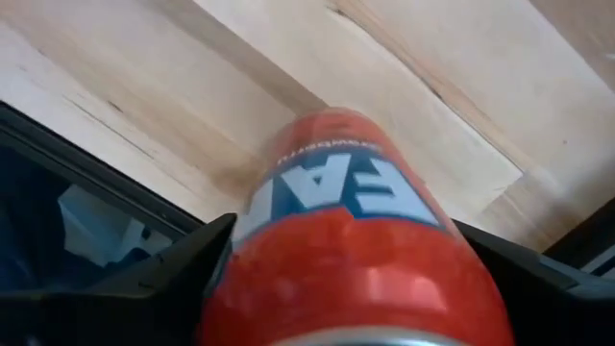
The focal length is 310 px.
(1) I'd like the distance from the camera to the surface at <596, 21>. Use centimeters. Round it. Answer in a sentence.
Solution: Seen from the camera, the surface at <596, 21> lies at a depth of 13 centimeters.
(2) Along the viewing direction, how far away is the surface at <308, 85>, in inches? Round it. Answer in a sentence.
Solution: From the viewpoint of this photo, the surface at <308, 85> is 6 inches away.
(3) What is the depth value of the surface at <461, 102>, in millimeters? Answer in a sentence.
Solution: Relative to the camera, the surface at <461, 102> sits at a depth of 150 millimeters.
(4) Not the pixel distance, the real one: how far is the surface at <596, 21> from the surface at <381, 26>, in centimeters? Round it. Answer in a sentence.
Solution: The actual distance between the surface at <596, 21> and the surface at <381, 26> is close to 9 centimeters.
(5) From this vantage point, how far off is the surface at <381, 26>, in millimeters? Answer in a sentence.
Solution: In camera coordinates, the surface at <381, 26> has a depth of 138 millimeters.
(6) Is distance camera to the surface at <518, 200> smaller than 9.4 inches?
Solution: Yes.
